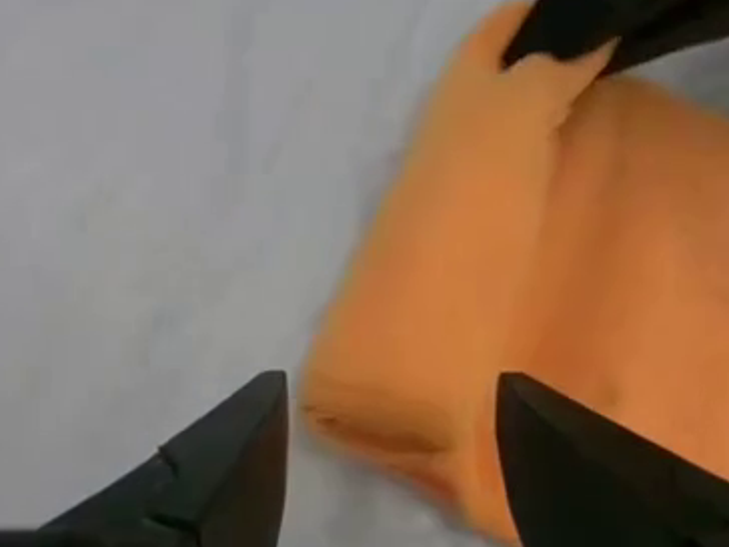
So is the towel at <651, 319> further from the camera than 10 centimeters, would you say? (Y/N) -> Y
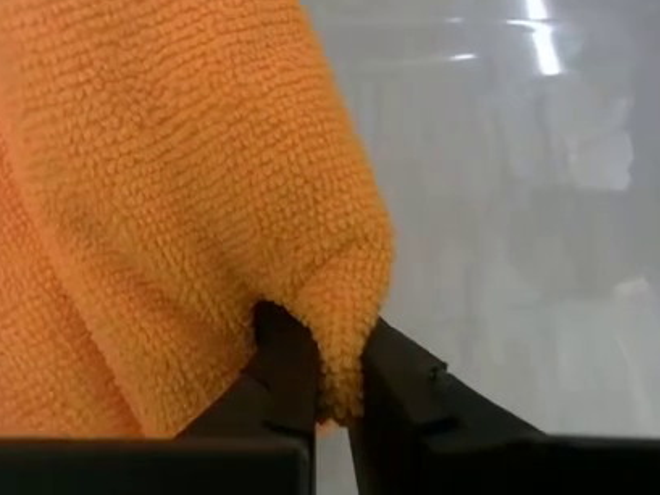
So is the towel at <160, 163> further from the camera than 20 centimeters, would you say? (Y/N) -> N
